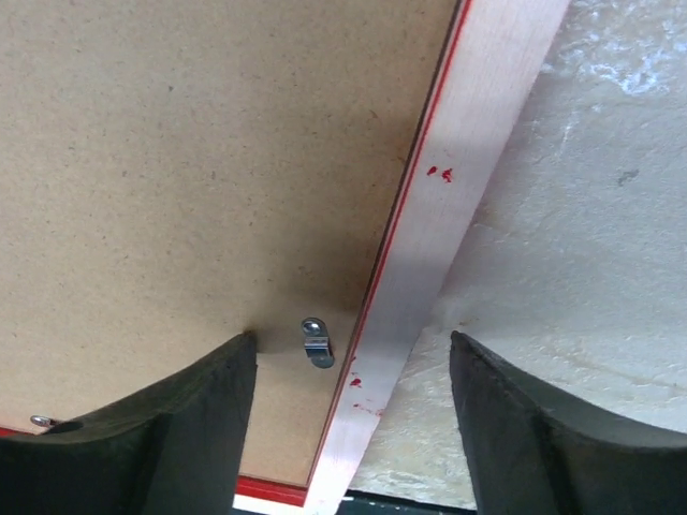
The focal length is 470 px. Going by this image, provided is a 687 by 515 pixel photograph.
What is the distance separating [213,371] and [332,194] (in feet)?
0.173

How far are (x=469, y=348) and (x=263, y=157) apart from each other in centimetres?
7.4

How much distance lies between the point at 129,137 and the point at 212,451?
0.080m

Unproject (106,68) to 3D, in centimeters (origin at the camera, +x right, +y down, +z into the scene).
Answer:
(-5.5, -4.4, 11.0)

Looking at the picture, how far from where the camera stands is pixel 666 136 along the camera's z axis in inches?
4.09

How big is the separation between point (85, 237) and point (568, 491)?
14.3 centimetres

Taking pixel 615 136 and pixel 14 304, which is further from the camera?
pixel 14 304

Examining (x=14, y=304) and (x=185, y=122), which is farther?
(x=14, y=304)

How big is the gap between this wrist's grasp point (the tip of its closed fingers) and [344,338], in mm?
11

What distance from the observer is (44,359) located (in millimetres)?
188

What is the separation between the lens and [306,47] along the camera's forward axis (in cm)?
10.0

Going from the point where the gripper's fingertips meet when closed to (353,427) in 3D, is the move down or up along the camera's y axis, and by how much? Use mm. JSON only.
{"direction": "down", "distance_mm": 39}

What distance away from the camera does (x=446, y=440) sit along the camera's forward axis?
195 millimetres

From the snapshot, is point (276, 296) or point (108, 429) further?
point (276, 296)

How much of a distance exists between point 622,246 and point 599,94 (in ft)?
0.147

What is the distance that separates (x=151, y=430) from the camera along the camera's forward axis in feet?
0.241

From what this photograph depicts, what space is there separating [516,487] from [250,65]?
10.3cm

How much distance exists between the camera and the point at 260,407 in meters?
0.191

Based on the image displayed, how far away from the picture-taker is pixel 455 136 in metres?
0.104

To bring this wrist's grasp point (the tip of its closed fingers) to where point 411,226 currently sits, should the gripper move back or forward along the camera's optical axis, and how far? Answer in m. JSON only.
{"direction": "back", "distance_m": 0.028}

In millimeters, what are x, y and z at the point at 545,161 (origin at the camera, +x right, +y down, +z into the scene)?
(49, -23, 111)

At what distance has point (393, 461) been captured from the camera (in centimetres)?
21.2

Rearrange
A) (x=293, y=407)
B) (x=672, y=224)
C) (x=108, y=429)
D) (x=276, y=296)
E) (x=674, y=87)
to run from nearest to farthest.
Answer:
(x=108, y=429)
(x=674, y=87)
(x=672, y=224)
(x=276, y=296)
(x=293, y=407)

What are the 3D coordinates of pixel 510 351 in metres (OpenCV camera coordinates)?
(0.057, 0.032, 0.155)

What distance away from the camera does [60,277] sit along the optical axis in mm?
158

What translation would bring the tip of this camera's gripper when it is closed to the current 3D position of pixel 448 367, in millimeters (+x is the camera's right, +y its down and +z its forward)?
(34, 11, 17)

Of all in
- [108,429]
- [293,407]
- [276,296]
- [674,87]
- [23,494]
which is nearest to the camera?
[23,494]
